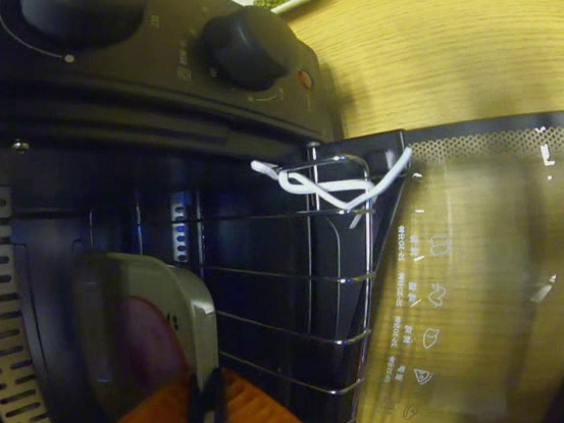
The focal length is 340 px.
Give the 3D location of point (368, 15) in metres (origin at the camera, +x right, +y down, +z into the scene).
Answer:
(0.061, -0.132, 0.162)

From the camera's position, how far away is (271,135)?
117 mm

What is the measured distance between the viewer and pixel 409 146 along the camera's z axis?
114 mm

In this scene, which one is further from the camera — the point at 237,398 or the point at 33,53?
the point at 237,398

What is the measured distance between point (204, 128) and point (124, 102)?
2.7 centimetres

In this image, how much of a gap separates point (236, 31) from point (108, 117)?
53 millimetres

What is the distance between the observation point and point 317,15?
18.1 centimetres

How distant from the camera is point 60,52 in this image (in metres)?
0.058

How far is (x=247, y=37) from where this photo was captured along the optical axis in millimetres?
94

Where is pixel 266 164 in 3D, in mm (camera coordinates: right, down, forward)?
(-5, -19, 118)

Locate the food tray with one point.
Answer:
(145, 332)

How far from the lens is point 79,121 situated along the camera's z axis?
0.222 ft

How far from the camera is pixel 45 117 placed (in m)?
0.061

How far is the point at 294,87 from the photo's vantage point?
0.414 ft

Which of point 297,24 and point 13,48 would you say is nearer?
point 13,48

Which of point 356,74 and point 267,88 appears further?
point 356,74

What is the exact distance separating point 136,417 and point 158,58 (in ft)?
0.424

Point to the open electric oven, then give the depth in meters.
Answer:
(114, 62), 0.069 meters

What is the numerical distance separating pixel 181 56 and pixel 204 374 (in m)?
0.132
